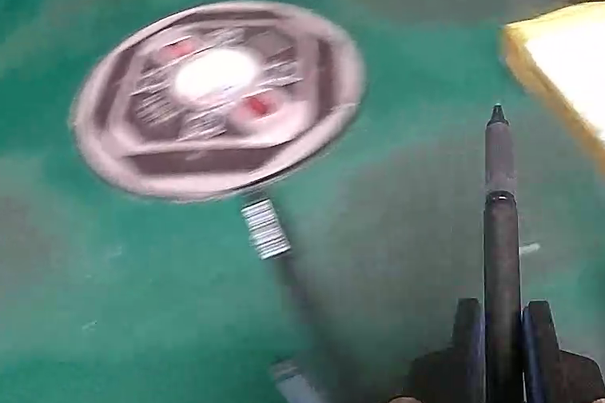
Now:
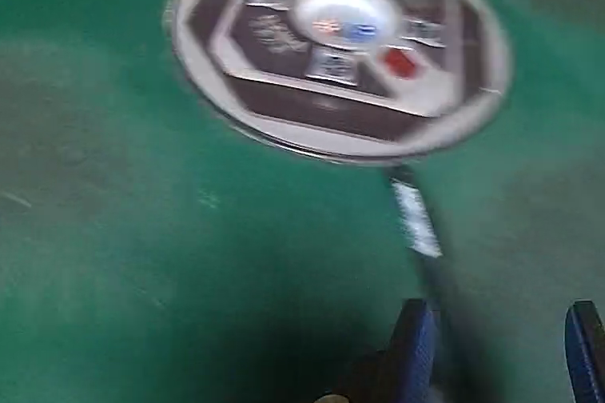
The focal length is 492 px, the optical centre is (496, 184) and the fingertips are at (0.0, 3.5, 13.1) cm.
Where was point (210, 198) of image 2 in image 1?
[115, 251]
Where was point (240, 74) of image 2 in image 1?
[128, 151]
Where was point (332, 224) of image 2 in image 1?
[206, 248]
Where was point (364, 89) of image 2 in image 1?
[229, 135]
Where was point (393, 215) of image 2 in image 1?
[252, 230]
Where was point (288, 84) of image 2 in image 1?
[166, 149]
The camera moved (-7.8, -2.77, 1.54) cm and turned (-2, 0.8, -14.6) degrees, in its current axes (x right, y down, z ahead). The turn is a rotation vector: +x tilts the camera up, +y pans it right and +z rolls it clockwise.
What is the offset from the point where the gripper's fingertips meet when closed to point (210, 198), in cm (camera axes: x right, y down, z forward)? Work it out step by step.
Match in image 1: (115, 251)
Lens distortion: too large to triangulate
Depth by eye ≈ 16.4 cm
Right of the camera ≈ -10.9 cm
Down from the camera ≈ 0.5 cm
From the fingertips = (right, down, depth) - fingertips = (-10.9, 0.5, 16.4) - (0.0, 3.5, 13.1) = (-10.9, -3.0, 3.3) cm
Between the fingers? no
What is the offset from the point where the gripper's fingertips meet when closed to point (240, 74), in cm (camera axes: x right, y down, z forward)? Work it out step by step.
Match in image 1: (128, 151)
Lens distortion: too large to triangulate
Depth by eye ≈ 19.9 cm
Right of the camera ≈ -11.7 cm
Down from the camera ≈ -5.0 cm
From the fingertips = (right, down, depth) - fingertips = (-11.7, -5.0, 19.9) - (0.0, 3.5, 13.1) = (-11.7, -8.5, 6.8) cm
Between the fingers? no
